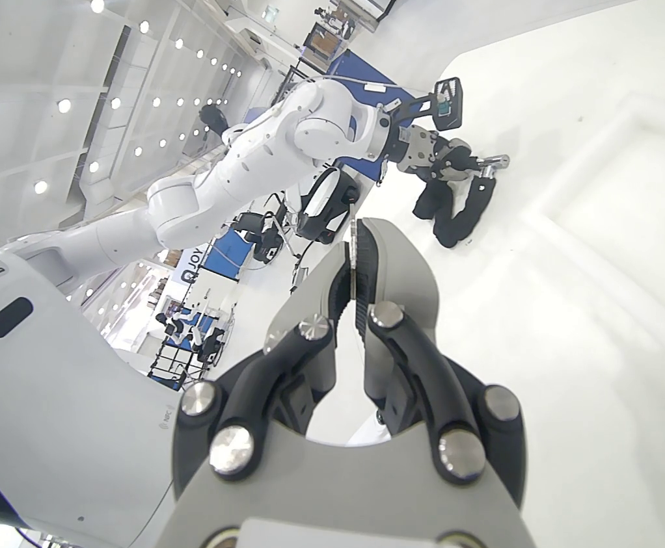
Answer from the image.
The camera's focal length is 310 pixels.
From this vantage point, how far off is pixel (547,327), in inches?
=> 11.9 inches
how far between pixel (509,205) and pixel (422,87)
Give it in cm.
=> 243.3 centimetres
